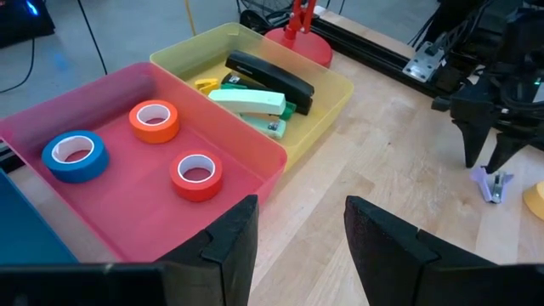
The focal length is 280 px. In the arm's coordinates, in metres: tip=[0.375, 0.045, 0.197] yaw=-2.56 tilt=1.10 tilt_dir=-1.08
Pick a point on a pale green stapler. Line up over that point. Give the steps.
Pale green stapler: at (247, 102)
Going straight down, the gripper lands: below the picture
Error right in the picture ≈ -0.021 m
Error up in the picture ≈ 0.250 m
Picture right, in the arm's axes = (cos(yaw), sin(yaw)) = (cos(-2.56), sin(-2.56)) = (-0.836, -0.549)
Picture up, in the arm's axes = (-sin(yaw), cos(yaw)) = (0.549, -0.836)
Move = error right × picture right + error up × picture up = -0.021 × (-0.836, -0.549) + 0.250 × (0.549, -0.836) = (0.155, -0.197) m
Goal = tip + move = (0.375, 0.045) + (0.155, -0.197) = (0.530, -0.152) m
Length of the move = √(0.155² + (-0.197)²) = 0.251 m
Lined up before moving (within 0.02 m)? 0.251 ≥ 0.02, so no
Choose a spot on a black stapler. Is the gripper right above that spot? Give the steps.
Black stapler: at (271, 78)
Going straight down, the gripper lands: below the picture
Error right in the picture ≈ 0.011 m
Error up in the picture ≈ 0.317 m
Picture right, in the arm's axes = (cos(yaw), sin(yaw)) = (cos(-2.56), sin(-2.56)) = (-0.836, -0.549)
Picture up, in the arm's axes = (-sin(yaw), cos(yaw)) = (0.549, -0.836)
Move = error right × picture right + error up × picture up = 0.011 × (-0.836, -0.549) + 0.317 × (0.549, -0.836) = (0.165, -0.271) m
Goal = tip + move = (0.375, 0.045) + (0.165, -0.271) = (0.540, -0.226) m
Length of the move = √(0.165² + (-0.271)²) = 0.317 m
Lined up (within 0.02 m)? 0.317 ≥ 0.02, so no
